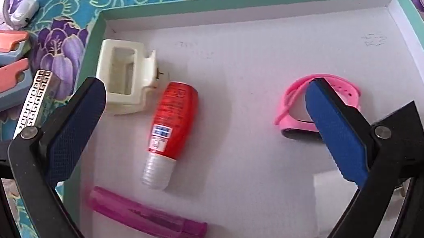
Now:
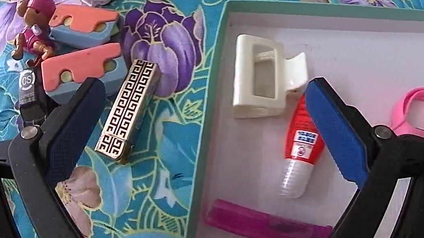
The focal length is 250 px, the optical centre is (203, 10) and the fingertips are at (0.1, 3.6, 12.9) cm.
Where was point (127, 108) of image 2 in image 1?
[31, 110]
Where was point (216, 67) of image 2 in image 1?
[85, 71]
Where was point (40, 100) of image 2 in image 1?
out of view
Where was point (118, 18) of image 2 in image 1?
[29, 37]
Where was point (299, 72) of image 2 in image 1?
[150, 70]
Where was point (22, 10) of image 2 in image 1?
out of view
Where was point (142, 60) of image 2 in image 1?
[44, 70]
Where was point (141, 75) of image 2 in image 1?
[41, 83]
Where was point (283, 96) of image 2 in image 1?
[139, 92]
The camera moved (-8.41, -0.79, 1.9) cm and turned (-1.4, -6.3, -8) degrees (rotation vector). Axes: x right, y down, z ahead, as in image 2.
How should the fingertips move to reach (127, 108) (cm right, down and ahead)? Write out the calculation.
Match in image 1: (31, 110)
Lens distortion: too large to triangulate
Estimated depth ≈ 16.1 cm
Right of the camera ≈ -5.4 cm
Down from the camera ≈ 7.0 cm
From the fingertips = (right, down, depth) - fingertips = (-5.4, 7.0, 16.1) - (0.1, 3.6, 12.9) = (-5.5, 3.4, 3.2) cm
Between the fingers? no
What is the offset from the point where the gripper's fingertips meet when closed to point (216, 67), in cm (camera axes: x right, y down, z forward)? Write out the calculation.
Match in image 1: (85, 71)
Lens distortion: too large to triangulate
Estimated depth ≈ 16.7 cm
Right of the camera = (x - centre x) × depth / focal length = (216 - 203) × 16.7 / 250 = 0.9 cm
Down from the camera = (y - centre y) × depth / focal length = (67 - 10) × 16.7 / 250 = 3.8 cm
From the fingertips = (right, down, depth) - fingertips = (0.9, 3.8, 16.7) - (0.1, 3.6, 12.9) = (0.8, 0.2, 3.8) cm
Between the fingers? no
